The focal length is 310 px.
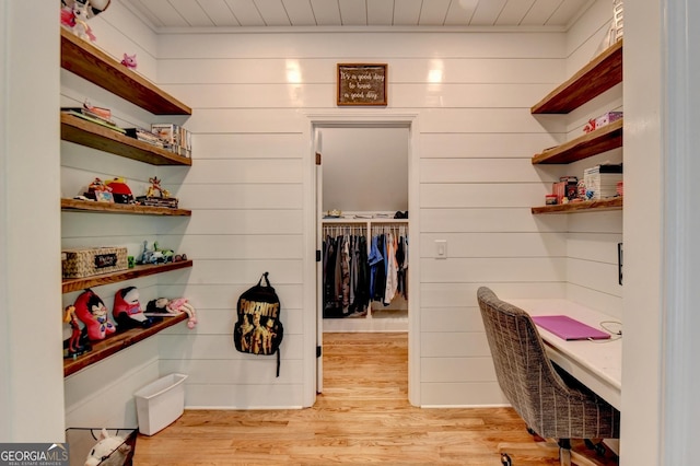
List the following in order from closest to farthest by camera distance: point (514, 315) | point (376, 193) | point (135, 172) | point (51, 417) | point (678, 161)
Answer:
point (678, 161) → point (51, 417) → point (514, 315) → point (135, 172) → point (376, 193)

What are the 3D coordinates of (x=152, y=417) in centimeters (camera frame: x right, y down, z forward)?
(-122, 114, 190)

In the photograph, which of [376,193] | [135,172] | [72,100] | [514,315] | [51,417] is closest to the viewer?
[51,417]

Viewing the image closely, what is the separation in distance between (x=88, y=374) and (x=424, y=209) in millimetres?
2197

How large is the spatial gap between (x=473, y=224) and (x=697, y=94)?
1685 millimetres

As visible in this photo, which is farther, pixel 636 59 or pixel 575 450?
pixel 575 450

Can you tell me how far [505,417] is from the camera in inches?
80.6

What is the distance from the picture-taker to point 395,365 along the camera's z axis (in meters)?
2.80

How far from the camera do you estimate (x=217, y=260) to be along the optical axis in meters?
2.16

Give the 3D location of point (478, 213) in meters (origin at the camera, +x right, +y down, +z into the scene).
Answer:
(0.90, -0.13, 2.15)

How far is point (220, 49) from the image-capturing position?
7.00 feet

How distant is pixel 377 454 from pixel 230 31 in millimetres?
2849

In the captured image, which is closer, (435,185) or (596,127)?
(596,127)

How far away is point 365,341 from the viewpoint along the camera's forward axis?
135 inches

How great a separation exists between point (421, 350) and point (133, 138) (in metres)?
2.22

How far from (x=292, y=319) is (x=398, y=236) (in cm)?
203

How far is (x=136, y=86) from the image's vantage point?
1.73 meters

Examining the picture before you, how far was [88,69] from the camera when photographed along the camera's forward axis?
1528 millimetres

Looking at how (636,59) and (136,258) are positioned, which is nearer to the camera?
(636,59)

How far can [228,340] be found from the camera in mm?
2172

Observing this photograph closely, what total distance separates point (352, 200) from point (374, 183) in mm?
383

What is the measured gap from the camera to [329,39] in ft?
6.94

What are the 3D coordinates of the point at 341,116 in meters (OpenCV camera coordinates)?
(-0.06, -0.81, 2.13)
